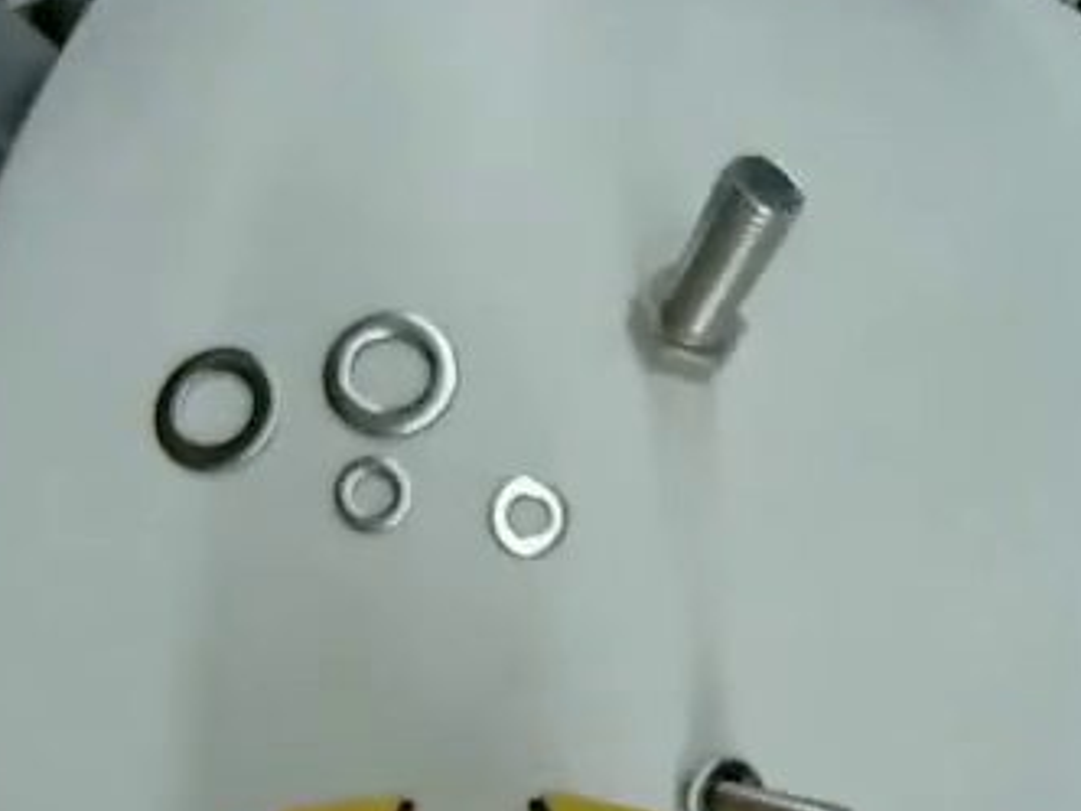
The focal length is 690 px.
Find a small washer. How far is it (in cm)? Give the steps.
Location: (529, 545)
Edge pixels: (529, 477), (529, 558)
Apparent size = 558 - 477 = 81 px
Actual size: about 2.0 cm
Depth = focal length * actual size / apparent size = 690 * 2.0 / 81 = 17.0 cm
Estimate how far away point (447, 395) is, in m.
0.177
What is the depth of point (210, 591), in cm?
16.4
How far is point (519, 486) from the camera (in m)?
0.171
